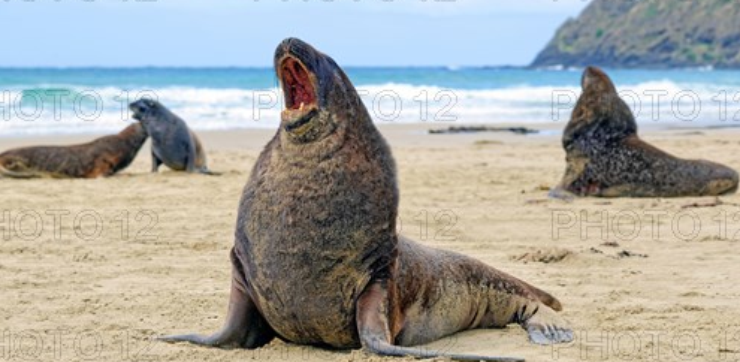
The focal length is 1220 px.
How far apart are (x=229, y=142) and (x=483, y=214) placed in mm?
10573

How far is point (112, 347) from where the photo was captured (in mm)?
5334

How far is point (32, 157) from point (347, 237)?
35.0 ft

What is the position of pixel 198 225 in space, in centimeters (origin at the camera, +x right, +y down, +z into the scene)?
(-140, 36, 996)

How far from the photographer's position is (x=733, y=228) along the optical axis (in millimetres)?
9620

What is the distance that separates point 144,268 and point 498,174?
7.33m

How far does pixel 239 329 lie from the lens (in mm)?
5317

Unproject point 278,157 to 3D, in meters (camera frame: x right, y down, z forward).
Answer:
(-0.39, -0.10, 5.21)

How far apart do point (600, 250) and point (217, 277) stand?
2692 mm

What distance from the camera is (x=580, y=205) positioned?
37.4 ft

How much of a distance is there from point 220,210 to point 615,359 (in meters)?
6.51

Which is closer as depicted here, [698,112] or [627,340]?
[627,340]

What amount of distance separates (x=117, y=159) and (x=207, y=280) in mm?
8226

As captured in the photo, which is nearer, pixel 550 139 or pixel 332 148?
pixel 332 148

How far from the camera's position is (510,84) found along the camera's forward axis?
57.2 metres

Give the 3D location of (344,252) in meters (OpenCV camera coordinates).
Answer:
(-0.11, 0.30, 5.10)

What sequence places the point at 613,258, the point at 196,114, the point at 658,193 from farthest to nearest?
1. the point at 196,114
2. the point at 658,193
3. the point at 613,258

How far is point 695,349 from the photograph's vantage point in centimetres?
532

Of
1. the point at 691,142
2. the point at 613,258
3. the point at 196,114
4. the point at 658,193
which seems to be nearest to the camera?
the point at 613,258

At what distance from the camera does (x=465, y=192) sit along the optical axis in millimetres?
12472

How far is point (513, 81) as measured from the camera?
213 ft

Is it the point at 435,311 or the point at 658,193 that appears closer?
the point at 435,311

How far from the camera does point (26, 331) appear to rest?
570 cm
